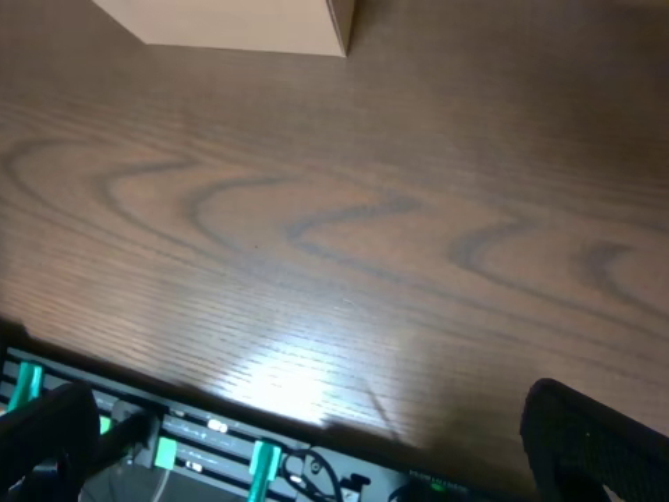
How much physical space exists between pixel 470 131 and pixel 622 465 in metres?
0.33

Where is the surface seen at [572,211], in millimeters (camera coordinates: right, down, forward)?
(180, -30, 354)

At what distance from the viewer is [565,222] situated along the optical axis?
355 mm

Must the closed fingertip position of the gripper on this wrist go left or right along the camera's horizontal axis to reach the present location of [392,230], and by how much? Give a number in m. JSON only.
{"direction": "right", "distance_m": 0.053}

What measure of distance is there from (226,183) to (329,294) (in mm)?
133

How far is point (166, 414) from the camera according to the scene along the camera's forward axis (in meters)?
0.38

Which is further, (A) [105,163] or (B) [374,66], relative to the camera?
(A) [105,163]

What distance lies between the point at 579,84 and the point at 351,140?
0.582 ft

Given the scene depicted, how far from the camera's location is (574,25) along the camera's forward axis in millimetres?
356

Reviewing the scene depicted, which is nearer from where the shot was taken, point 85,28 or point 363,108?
point 363,108

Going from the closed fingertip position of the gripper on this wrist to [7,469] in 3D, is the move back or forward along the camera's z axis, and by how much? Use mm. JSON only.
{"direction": "back", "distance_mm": 26}

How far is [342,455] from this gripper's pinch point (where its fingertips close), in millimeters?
287

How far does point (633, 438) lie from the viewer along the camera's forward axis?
0.230 feet

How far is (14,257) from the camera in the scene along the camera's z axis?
0.42m

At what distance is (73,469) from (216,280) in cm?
31.3

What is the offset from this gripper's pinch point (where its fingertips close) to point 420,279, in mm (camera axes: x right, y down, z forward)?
(75, -11, 275)

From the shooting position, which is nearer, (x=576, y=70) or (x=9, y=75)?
(x=576, y=70)

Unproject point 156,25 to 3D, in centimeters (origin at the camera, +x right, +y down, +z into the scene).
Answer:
(-14.9, -18.9, 36.7)

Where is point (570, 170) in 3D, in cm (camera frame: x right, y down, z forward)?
(17.9, -6.1, 35.5)

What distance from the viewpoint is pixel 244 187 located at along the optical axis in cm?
39.1

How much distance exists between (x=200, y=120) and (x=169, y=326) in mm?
188

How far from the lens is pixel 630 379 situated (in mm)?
347

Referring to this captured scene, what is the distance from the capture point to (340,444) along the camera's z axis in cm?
37.7

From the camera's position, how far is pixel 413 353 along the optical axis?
0.37 metres

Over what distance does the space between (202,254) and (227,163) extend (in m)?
0.08
